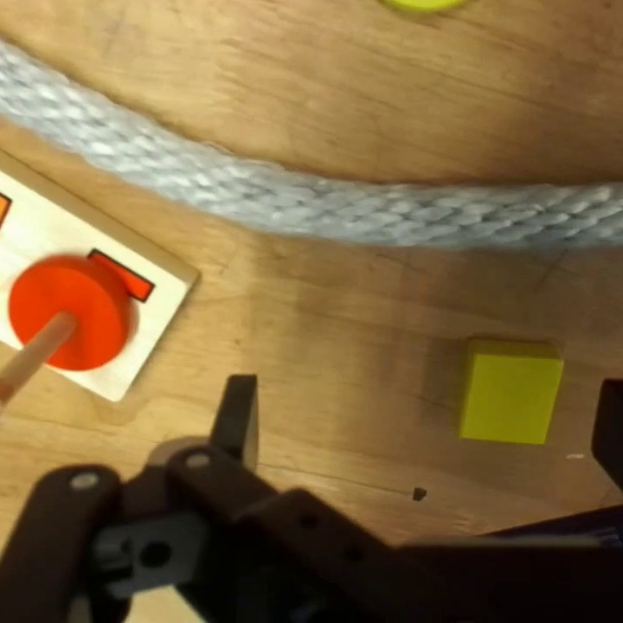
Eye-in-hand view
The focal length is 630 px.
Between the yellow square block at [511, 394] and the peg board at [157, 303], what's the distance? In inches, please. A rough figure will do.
4 in

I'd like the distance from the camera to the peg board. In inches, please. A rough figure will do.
8 in

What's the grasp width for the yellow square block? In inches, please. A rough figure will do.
1 in

